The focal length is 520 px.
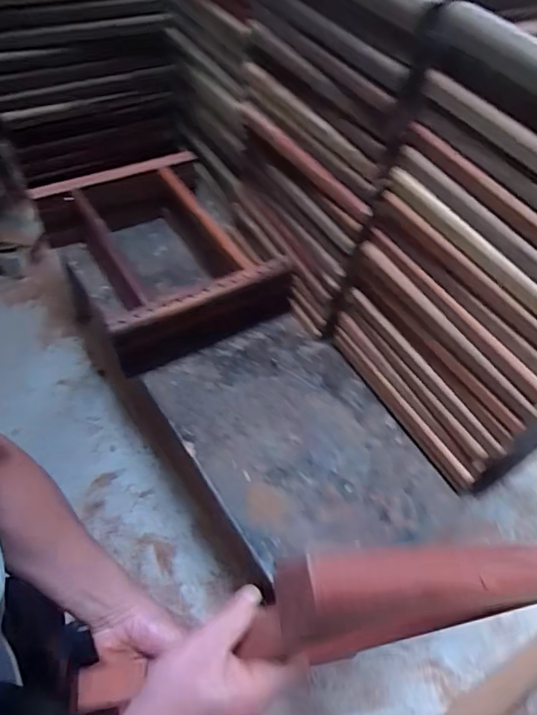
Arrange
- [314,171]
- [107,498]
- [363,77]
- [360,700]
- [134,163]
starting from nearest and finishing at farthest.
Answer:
[363,77]
[314,171]
[134,163]
[360,700]
[107,498]

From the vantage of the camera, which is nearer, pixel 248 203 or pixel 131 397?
pixel 248 203

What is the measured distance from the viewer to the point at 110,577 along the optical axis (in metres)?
0.516

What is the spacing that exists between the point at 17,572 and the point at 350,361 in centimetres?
60.0

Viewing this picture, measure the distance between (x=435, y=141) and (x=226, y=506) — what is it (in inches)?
21.70

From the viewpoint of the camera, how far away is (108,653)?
0.512m

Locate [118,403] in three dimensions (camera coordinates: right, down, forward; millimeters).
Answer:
(-463, 141, 1597)

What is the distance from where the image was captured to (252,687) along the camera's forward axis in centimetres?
34.5

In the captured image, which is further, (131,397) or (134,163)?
(131,397)

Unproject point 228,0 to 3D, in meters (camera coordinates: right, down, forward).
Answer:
(-0.064, -0.574, 0.830)

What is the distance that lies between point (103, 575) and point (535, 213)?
0.595m

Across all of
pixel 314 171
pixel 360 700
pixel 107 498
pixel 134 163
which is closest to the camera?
pixel 314 171

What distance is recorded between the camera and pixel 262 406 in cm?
84.6

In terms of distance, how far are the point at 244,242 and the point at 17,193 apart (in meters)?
1.103

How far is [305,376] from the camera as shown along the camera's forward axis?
89.9cm

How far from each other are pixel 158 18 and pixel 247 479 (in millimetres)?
825

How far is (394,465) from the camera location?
803 mm

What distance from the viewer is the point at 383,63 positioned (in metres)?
0.588

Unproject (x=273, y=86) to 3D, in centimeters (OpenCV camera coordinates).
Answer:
(0.7, -41.0, 78.1)

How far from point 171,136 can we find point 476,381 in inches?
30.41

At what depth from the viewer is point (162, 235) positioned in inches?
42.01

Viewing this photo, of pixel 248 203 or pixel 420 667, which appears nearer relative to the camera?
pixel 248 203

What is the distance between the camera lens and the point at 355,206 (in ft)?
2.416
